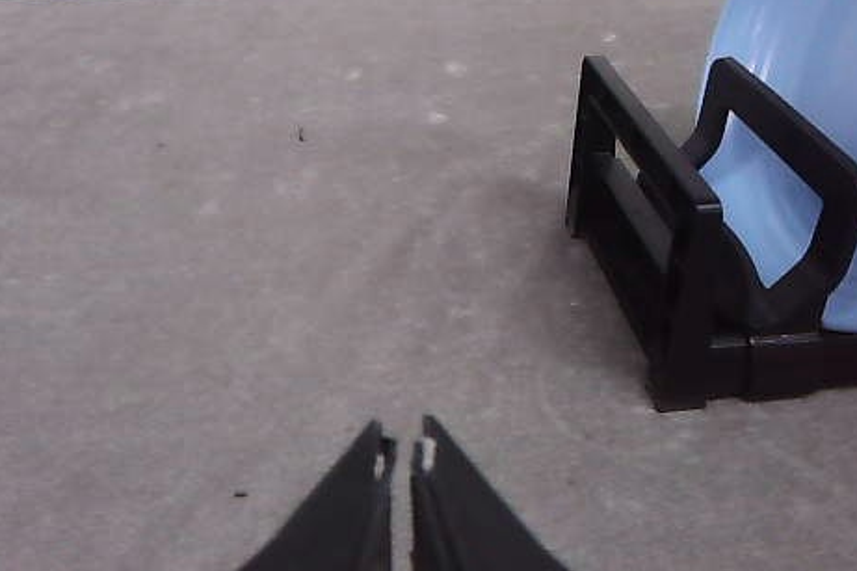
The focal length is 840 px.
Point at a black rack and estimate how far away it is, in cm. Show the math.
Position in the image: (722, 335)
Edges: (748, 71), (781, 396)
Span in pixels = √((781 − 748)² + (396 − 71)²) = 327 px
True span ≈ 12.0 cm
Depth = focal length × true span / span in pixels = 840 × 12.0 / 327 = 30.8 cm
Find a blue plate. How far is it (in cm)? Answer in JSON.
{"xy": [850, 0], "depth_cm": 33.2}
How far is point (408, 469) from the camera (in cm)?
10.6
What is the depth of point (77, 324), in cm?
33.2
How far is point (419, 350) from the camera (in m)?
0.313
